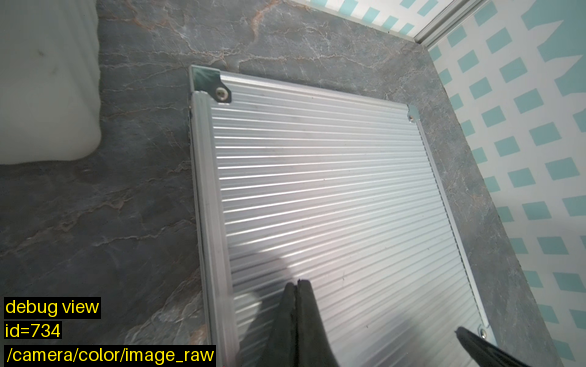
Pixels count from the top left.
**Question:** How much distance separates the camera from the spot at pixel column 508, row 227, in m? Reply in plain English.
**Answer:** Seen from the camera, the spot at pixel column 508, row 227 lies at a depth of 0.422 metres.

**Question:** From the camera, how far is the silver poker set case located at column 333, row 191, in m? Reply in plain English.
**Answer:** From the lens, the silver poker set case located at column 333, row 191 is about 0.130 metres away.

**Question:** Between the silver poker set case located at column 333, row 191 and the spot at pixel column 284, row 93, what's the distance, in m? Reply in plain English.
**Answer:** Measured in 3D, the distance from the silver poker set case located at column 333, row 191 to the spot at pixel column 284, row 93 is 0.066 metres.

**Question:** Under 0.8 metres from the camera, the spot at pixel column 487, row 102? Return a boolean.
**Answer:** True

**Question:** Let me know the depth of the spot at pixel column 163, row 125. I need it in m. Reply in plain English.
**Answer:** The camera is separated from the spot at pixel column 163, row 125 by 0.150 metres.

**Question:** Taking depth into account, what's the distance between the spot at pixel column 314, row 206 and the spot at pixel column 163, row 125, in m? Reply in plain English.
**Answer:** The distance separating the spot at pixel column 314, row 206 and the spot at pixel column 163, row 125 is roughly 0.123 metres.

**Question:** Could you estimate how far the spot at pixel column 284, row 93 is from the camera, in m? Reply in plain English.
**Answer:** The estimated depth of the spot at pixel column 284, row 93 from the camera is 0.133 metres.

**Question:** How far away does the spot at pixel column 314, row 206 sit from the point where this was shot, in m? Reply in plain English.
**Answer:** The distance between the lens and the spot at pixel column 314, row 206 is 0.120 metres.

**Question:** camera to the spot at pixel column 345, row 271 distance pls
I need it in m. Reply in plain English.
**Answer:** Measured from the camera, the spot at pixel column 345, row 271 is 0.117 metres away.

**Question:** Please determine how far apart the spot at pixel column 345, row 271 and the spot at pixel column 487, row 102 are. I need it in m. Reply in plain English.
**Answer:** Between the spot at pixel column 345, row 271 and the spot at pixel column 487, row 102, the distance is 0.517 metres.

